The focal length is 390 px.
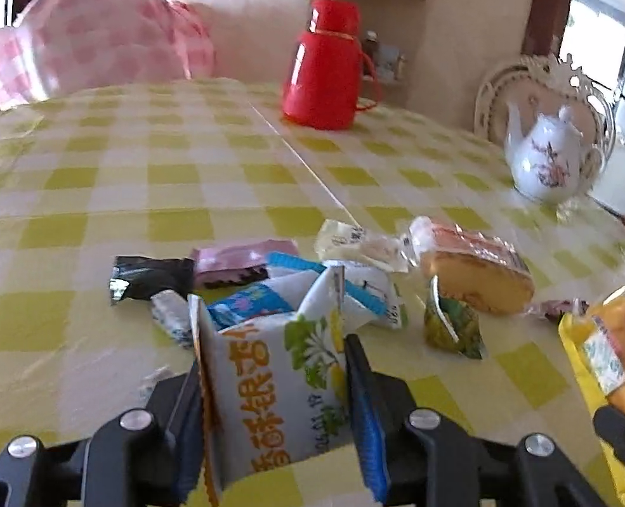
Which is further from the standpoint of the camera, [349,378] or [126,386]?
[126,386]

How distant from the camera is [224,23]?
1198 mm

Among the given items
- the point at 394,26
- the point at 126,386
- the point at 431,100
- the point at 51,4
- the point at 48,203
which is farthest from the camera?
the point at 431,100

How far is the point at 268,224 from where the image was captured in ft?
1.186

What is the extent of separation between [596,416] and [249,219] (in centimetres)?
31.5

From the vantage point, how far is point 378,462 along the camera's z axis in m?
0.074

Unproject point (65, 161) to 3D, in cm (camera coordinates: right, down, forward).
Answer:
(-29.7, -11.3, 39.7)

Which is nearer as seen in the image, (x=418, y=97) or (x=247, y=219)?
(x=247, y=219)

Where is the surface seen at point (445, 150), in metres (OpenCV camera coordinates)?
(0.261, -0.200, 0.718)

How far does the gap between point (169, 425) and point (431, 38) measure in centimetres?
156.2

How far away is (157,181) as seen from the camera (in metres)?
0.392

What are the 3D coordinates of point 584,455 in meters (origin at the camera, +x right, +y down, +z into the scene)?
(0.189, 0.137, 0.193)

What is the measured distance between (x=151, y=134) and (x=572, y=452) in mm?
601

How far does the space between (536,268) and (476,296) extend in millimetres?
155

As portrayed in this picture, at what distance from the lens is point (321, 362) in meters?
0.099

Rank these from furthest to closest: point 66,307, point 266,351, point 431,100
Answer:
point 431,100
point 66,307
point 266,351

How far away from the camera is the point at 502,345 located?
10.93 inches

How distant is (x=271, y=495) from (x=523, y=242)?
42.5 centimetres

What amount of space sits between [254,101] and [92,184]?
48.3 cm

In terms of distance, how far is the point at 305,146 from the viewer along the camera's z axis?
1.871 ft

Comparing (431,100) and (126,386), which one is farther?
(431,100)

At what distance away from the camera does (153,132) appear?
1.707 feet

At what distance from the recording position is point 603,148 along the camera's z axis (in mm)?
1035
